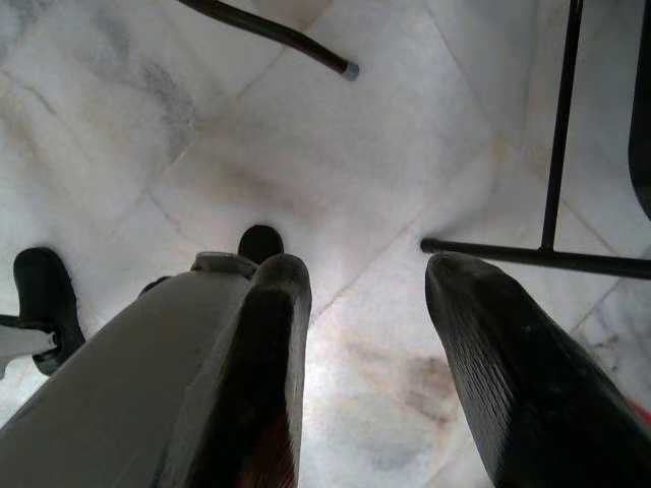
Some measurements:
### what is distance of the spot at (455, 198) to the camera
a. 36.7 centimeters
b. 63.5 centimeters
b. 63.5 centimeters

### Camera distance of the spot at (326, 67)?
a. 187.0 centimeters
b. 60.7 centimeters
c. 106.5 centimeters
b. 60.7 centimeters

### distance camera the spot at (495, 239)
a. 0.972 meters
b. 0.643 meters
b. 0.643 meters

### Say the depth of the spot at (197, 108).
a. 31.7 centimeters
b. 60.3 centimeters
b. 60.3 centimeters

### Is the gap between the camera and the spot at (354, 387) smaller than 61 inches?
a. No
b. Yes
b. Yes

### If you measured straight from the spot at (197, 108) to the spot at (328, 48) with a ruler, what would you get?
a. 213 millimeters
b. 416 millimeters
a. 213 millimeters

